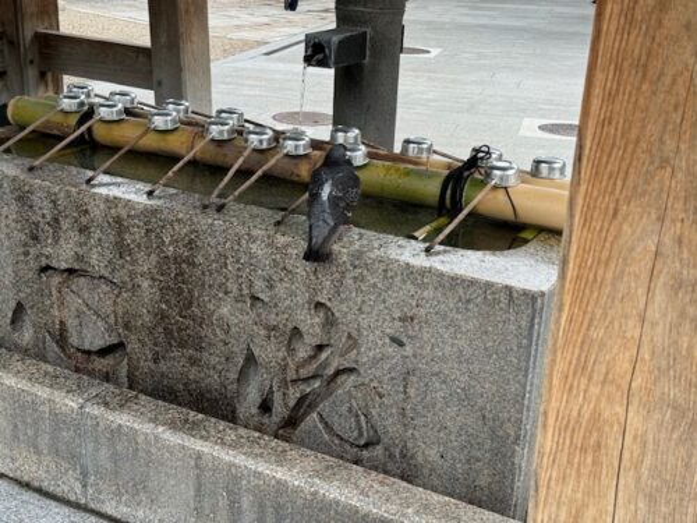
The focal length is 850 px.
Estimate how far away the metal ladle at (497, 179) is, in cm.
237.9
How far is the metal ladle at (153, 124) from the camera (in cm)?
282.6
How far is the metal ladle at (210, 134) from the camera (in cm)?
273.4
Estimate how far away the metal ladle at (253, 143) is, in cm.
267.6
